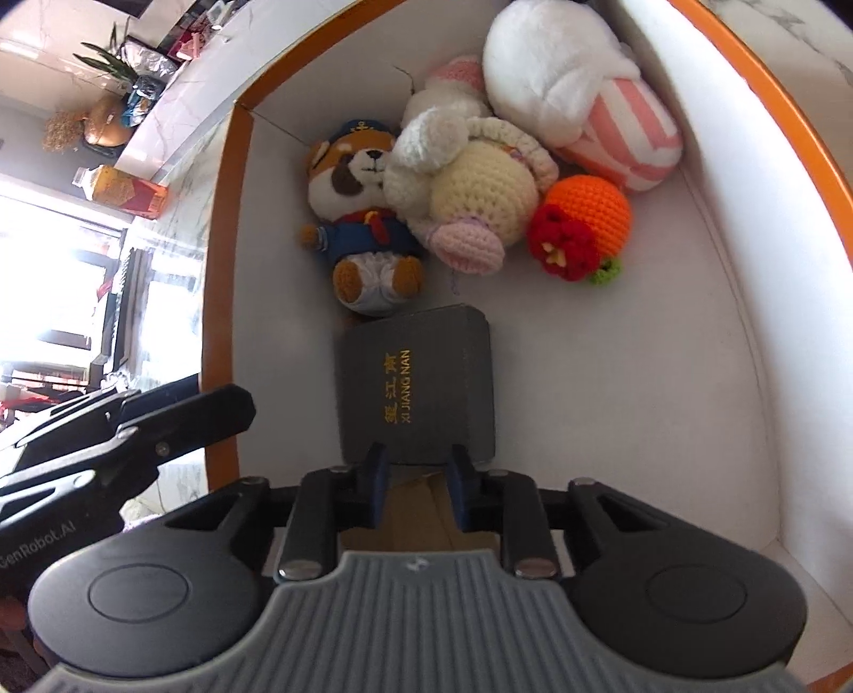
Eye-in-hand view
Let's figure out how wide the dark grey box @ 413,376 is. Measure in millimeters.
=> 80 millimeters
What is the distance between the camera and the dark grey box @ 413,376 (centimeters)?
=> 18.7 centimeters
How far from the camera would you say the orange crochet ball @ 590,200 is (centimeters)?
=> 14.5 centimeters
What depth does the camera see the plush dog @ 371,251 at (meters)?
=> 0.202 meters
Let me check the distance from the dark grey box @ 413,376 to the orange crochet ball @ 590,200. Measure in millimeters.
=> 112 millimeters
